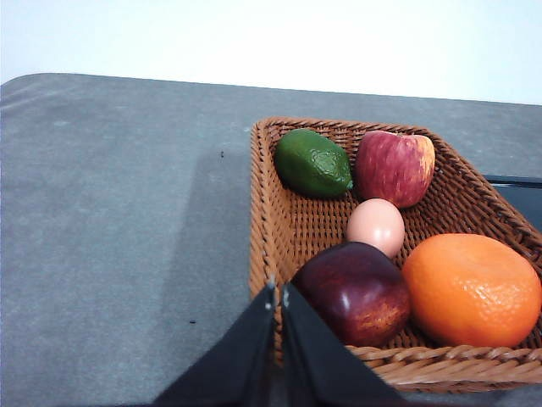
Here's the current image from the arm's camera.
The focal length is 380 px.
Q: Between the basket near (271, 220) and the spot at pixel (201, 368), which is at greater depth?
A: basket near (271, 220)
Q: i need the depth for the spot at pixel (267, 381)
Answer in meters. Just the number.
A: 0.099
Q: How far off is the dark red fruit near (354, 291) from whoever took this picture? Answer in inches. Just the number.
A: 7.8
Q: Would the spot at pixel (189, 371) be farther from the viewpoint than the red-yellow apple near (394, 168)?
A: no
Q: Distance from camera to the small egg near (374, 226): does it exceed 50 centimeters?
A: no
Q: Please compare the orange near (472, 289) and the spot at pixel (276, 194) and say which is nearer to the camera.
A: orange near (472, 289)
